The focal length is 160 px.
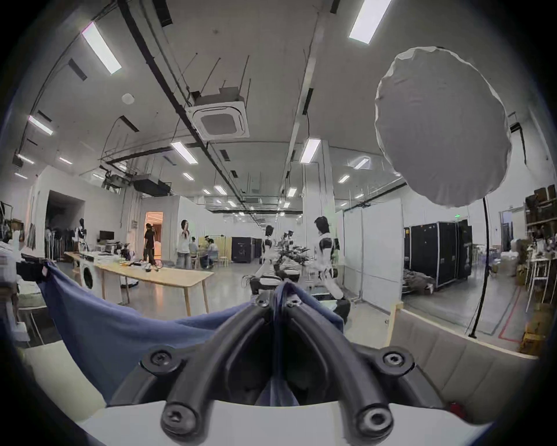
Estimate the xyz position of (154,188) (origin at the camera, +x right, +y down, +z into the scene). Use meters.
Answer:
(-5.045, -1.430, 5.387)

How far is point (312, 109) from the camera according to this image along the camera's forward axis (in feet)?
13.990

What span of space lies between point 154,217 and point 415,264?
945.0 cm

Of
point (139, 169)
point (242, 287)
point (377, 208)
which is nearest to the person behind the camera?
point (377, 208)

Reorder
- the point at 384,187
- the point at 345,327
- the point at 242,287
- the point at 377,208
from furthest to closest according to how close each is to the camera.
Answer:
the point at 384,187 > the point at 242,287 > the point at 377,208 > the point at 345,327

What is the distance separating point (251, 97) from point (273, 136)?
6.427ft

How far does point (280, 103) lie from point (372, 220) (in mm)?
4169

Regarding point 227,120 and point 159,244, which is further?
point 159,244

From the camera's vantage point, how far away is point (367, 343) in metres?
1.364

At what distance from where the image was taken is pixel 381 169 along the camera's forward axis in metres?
6.846

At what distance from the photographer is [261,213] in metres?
8.462

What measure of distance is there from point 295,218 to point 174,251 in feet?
19.544

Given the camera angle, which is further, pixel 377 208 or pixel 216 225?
pixel 216 225

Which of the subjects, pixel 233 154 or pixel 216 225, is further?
pixel 216 225

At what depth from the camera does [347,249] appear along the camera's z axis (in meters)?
3.532

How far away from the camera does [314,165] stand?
592.9 cm

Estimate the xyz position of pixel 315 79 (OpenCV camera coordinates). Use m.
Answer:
(0.951, -3.728, 3.135)

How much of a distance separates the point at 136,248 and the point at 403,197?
12561 millimetres

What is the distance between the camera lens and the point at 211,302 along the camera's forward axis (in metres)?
2.852

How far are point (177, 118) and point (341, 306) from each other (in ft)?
21.895

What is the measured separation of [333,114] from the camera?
14.300 ft

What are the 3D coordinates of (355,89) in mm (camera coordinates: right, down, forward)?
(2113, -3677, 3224)

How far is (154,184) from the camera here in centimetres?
521.7
